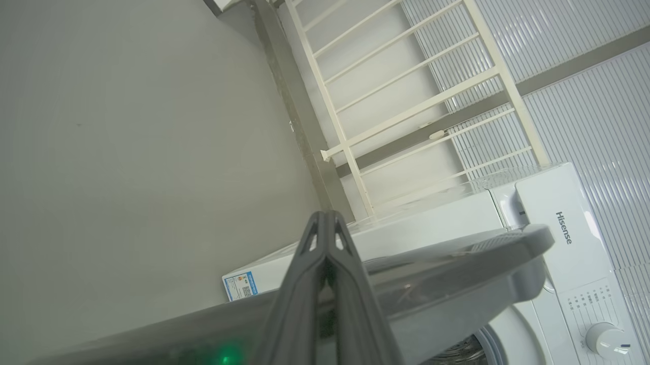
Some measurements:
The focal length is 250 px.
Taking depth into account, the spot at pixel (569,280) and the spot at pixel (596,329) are 6.0 centimeters apart.
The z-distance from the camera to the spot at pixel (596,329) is 25.3 centimeters.
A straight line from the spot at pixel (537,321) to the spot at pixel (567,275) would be 6.2 centimeters long.
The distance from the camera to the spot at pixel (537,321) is 27.2 centimeters.
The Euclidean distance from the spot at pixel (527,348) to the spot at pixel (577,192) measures 18.7 centimeters.
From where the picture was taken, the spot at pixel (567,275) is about 26.4 centimeters away.
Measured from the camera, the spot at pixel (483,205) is 28.1 centimeters away.
